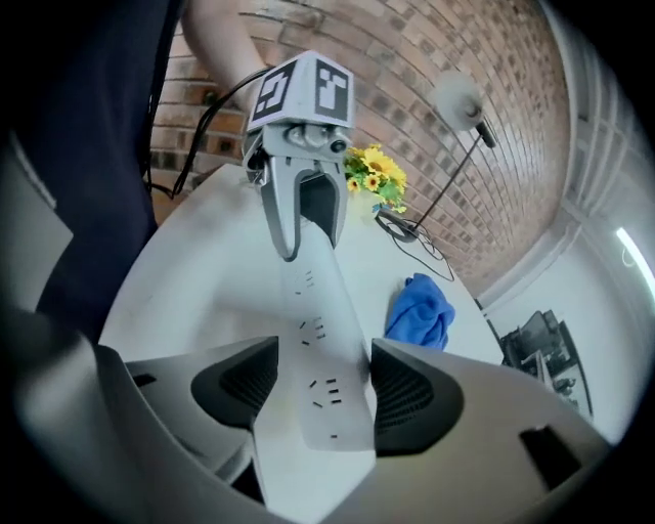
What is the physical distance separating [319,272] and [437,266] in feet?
1.583

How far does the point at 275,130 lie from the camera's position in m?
0.108

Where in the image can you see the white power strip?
(322,349)

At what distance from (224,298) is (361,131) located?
1.557ft

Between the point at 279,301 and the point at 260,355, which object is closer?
the point at 260,355

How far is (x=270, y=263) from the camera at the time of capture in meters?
0.184

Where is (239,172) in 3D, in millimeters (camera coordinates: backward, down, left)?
(-317, -214, 207)

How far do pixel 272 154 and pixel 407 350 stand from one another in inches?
6.66

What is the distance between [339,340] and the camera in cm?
8.9

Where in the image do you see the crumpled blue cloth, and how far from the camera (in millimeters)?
(422,310), 178 millimeters

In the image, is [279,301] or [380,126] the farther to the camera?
[380,126]

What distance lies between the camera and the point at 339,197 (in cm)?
18.1

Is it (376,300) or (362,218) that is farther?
(362,218)

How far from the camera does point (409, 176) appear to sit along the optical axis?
0.454m

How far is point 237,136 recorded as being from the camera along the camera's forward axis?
289 mm

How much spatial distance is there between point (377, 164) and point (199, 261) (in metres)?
0.397

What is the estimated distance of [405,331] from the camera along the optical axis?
0.541 feet

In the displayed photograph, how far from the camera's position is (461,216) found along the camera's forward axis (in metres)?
0.635

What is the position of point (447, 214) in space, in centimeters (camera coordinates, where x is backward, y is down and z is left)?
(-61.0, -22.1, -58.5)
